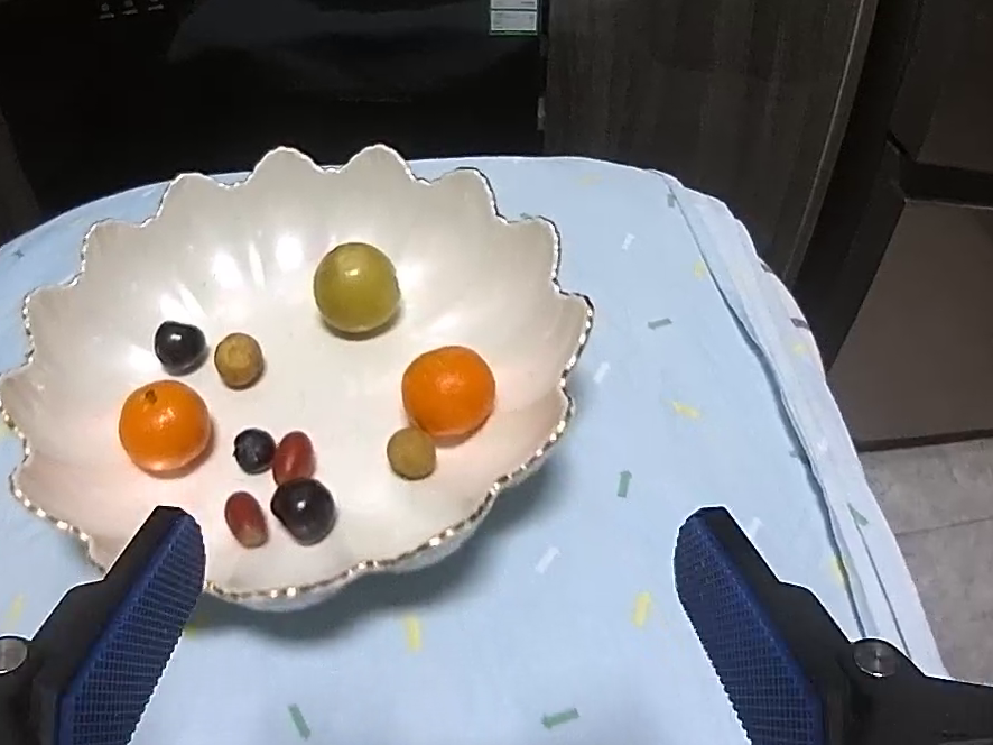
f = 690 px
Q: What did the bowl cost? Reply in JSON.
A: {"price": null, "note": "can't tell from the photo"}
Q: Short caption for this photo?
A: Assorted fruit in a scalloped bowl
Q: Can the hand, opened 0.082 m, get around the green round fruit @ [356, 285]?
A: Yes.
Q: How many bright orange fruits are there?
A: There are two bright orange fruits.
